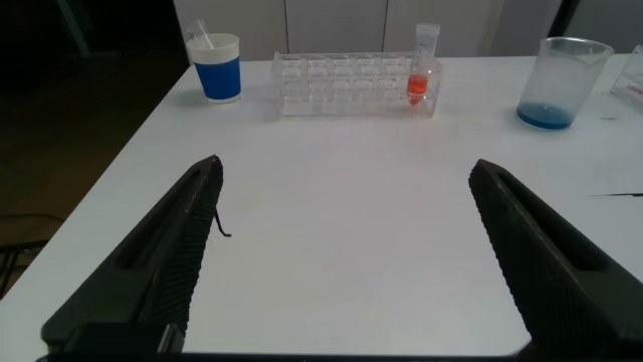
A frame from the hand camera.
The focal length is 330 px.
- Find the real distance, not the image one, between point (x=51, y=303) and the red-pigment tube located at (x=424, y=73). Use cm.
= 48.4
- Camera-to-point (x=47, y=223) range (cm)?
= 136.0
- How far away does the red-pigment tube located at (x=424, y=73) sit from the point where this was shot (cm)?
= 45.0
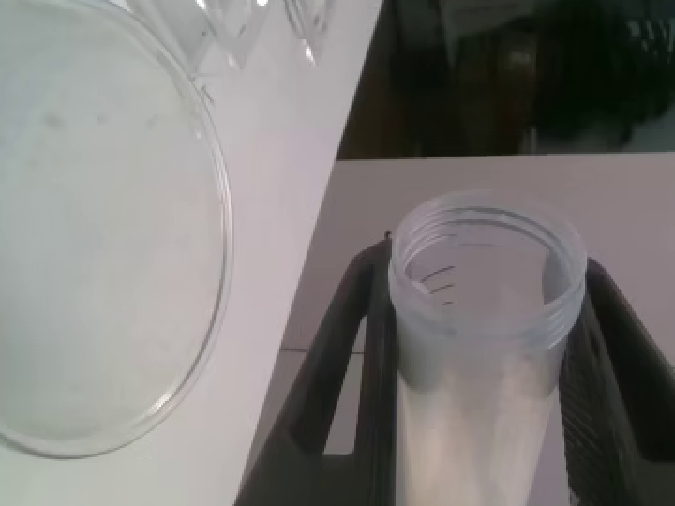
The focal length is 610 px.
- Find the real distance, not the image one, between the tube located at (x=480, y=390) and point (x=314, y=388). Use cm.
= 3.4
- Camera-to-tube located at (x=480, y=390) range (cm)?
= 10.7
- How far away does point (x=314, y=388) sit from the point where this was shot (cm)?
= 9.1
